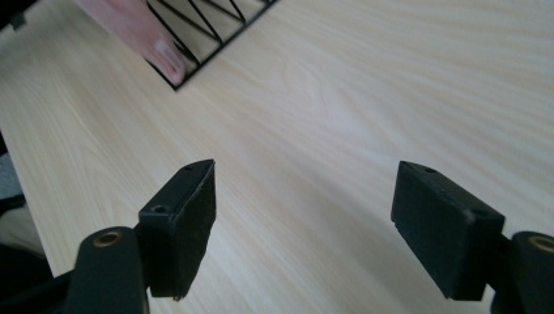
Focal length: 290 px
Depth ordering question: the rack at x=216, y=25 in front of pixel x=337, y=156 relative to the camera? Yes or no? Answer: No
